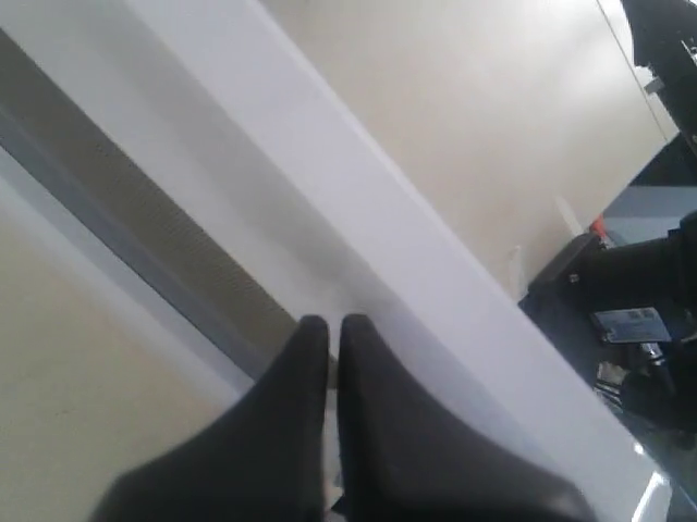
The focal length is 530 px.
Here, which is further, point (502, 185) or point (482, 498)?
point (502, 185)

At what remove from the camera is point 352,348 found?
0.101 meters

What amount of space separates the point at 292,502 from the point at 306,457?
1.4 cm

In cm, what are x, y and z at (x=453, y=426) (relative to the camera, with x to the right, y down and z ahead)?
(1.5, 2.6, 7.3)

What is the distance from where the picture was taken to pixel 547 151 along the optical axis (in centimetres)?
55.8

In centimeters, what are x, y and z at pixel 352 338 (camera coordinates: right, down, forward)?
(0.1, 2.0, 10.5)

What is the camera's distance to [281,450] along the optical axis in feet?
0.215

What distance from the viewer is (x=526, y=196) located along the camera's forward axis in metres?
0.525

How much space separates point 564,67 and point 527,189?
0.182m

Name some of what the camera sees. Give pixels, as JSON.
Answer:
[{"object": "white door", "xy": [359, 184]}]

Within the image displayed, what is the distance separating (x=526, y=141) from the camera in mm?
546

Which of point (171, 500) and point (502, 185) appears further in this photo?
point (502, 185)

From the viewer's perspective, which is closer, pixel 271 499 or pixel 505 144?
pixel 271 499

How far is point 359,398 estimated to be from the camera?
85 mm

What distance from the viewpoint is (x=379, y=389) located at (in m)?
0.085

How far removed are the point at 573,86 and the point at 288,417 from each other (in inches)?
24.76

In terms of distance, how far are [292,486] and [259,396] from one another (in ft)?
0.094

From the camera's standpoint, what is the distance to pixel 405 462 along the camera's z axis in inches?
2.45
